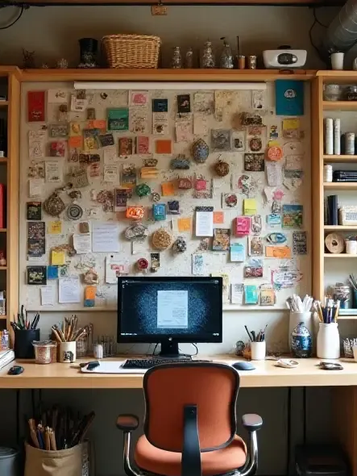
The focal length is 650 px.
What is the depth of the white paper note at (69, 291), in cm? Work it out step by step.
Edges: (69, 276), (69, 303)
Physical size ≈ 16.7 cm
Apparent size = 303 − 276 = 27 px
Distance from the camera = focal length × physical size ÷ apparent size = 650 × 16.7 ÷ 27 = 402.0 cm
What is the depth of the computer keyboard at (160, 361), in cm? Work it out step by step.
Edges: (121, 366), (192, 360)
Physical size ≈ 38.1 cm
Apparent size = √((192 − 121)² + (366 − 360)²) = 71 px
Distance from the camera = focal length × physical size ÷ apparent size = 650 × 38.1 ÷ 71 = 348.8 cm
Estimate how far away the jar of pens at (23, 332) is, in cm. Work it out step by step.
Edges: (24, 306), (24, 359)
Physical size ≈ 30.3 cm
Apparent size = 359 − 306 = 53 px
Distance from the camera = focal length × physical size ÷ apparent size = 650 × 30.3 ÷ 53 = 371.6 cm
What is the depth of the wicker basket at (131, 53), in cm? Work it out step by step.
Edges: (101, 45), (161, 45)
Physical size ≈ 34.6 cm
Apparent size = 161 − 101 = 60 px
Distance from the camera = focal length × physical size ÷ apparent size = 650 × 34.6 ÷ 60 = 374.8 cm
